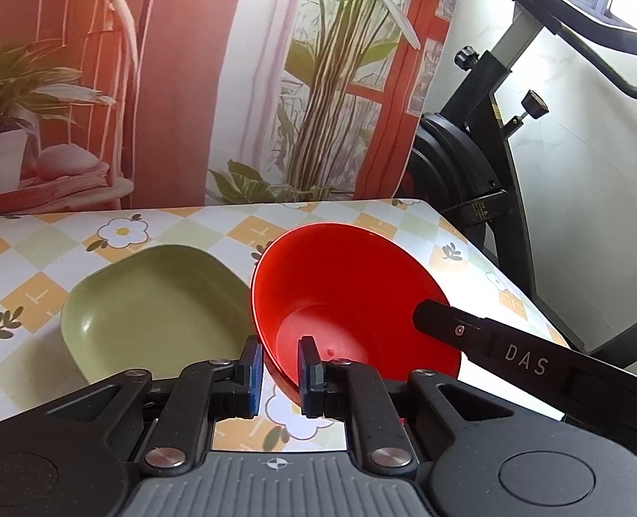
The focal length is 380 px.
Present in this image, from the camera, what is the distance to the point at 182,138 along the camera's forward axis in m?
0.51

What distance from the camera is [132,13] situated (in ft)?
1.09

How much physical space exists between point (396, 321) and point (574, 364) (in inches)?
4.97

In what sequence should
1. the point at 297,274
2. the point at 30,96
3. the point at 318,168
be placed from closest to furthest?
the point at 297,274
the point at 30,96
the point at 318,168

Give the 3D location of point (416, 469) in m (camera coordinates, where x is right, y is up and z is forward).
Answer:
(0.018, -0.036, 0.058)

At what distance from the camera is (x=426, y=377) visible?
0.10 metres

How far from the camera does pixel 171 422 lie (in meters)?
0.07

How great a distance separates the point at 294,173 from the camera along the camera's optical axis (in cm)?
65.2

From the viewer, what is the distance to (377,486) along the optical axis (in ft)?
0.17

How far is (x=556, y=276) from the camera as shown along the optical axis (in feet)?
2.98

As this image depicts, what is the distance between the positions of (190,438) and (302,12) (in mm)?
542

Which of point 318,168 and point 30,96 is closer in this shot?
point 30,96

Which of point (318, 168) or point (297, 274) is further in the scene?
point (318, 168)

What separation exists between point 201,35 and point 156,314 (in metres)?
0.34

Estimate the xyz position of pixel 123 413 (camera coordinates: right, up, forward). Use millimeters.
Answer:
(-41, -34, 70)

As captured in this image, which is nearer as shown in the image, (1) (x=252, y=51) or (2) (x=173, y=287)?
(2) (x=173, y=287)

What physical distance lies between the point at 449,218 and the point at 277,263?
0.66 metres

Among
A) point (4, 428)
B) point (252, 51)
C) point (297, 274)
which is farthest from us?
point (252, 51)

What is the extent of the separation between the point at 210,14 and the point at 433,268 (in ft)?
1.42

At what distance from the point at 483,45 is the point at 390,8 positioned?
55.5 centimetres

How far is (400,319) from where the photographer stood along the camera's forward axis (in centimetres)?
22.1

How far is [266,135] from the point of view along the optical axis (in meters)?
0.57

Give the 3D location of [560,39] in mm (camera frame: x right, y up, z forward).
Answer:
(638, 546, 714)
